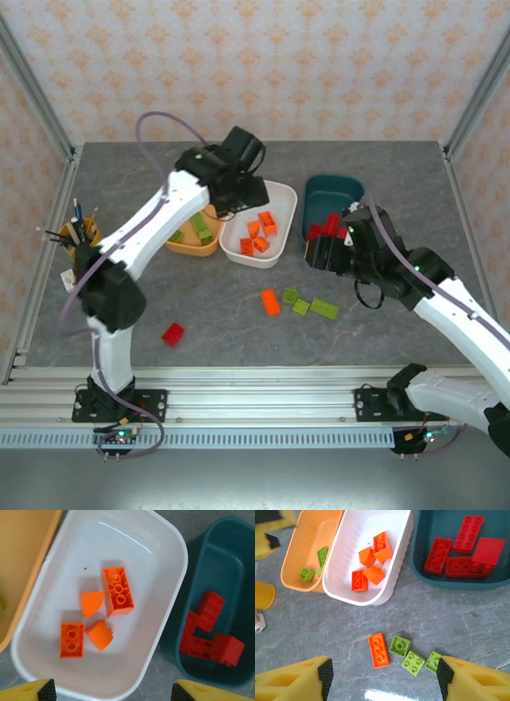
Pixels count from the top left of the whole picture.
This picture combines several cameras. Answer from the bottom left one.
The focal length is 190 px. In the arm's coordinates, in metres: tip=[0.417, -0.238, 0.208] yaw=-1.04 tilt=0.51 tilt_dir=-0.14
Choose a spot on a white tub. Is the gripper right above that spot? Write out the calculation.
White tub: pixel (118, 536)
Going straight down, the gripper lands at: (73, 637)
Offset right in the image ≈ 0.074 m
Offset up in the image ≈ 0.147 m
Image right, in the arm's axes = (cos(yaw), sin(yaw)) = (cos(-1.04), sin(-1.04)) = (0.506, -0.862)
Image up, in the arm's axes = (-sin(yaw), cos(yaw)) = (0.862, 0.506)
Move = offset right × image right + offset up × image up = 0.074 × (0.506, -0.862) + 0.147 × (0.862, 0.506) = (0.164, 0.011) m
Target = tip + move = (0.417, -0.238) + (0.164, 0.011) = (0.581, -0.227) m
Distance to move = √(0.164² + 0.011²) = 0.164 m
Lined up (within 0.02 m)? 0.164 ≥ 0.02, so no
